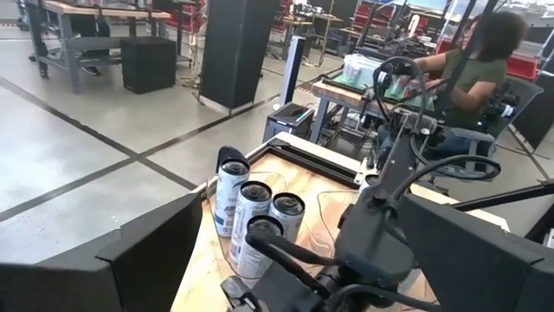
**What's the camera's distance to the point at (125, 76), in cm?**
Approximately 325.0 centimeters.

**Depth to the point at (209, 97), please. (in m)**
Approximately 3.392 meters.

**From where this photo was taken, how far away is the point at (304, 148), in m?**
Approximately 0.963 meters.

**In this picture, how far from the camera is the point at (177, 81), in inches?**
Approximately 152.6 inches.

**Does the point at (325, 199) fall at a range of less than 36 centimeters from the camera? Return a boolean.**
False

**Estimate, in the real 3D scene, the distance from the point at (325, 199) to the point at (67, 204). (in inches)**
Approximately 65.8 inches.

